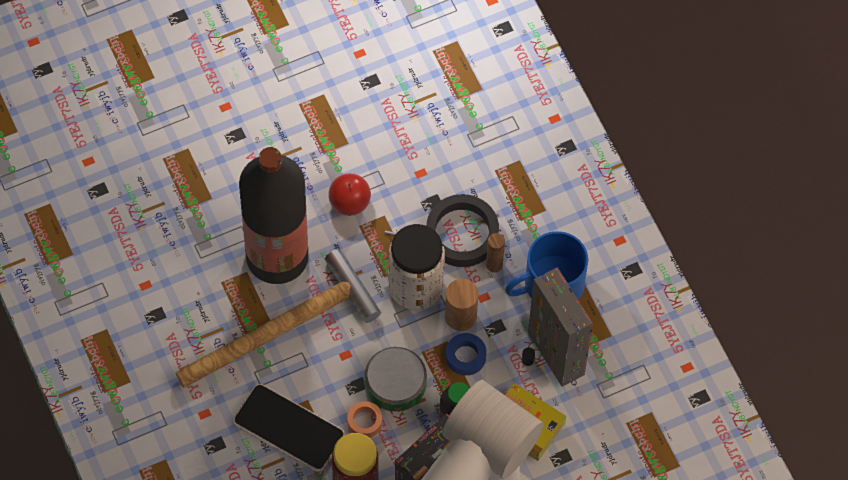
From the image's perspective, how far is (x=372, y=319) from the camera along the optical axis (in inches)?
168.01

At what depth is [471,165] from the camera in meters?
4.375

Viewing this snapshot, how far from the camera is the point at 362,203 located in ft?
14.119

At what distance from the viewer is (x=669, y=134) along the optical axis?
5.412 meters

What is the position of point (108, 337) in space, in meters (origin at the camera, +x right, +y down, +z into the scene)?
(-0.436, 0.135, 4.257)

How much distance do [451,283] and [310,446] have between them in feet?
0.964

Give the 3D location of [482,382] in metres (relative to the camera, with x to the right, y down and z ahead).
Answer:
(0.072, 0.175, 3.777)

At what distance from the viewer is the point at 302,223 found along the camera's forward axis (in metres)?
4.168

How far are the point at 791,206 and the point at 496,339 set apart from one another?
1.234 meters

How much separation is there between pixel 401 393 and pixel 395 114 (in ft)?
1.459

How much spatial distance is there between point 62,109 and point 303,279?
1.433ft

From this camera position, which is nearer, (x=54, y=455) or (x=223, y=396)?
(x=223, y=396)

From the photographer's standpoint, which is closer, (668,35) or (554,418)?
(554,418)

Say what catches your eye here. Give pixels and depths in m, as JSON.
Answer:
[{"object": "can", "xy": [395, 379], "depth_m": 4.199}, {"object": "cylinder", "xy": [495, 252], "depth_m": 4.244}]

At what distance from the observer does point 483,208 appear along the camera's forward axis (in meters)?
4.321

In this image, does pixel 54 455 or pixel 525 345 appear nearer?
pixel 525 345

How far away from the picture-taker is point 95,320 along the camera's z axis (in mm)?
4268

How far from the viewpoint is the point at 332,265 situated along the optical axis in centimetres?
428.4
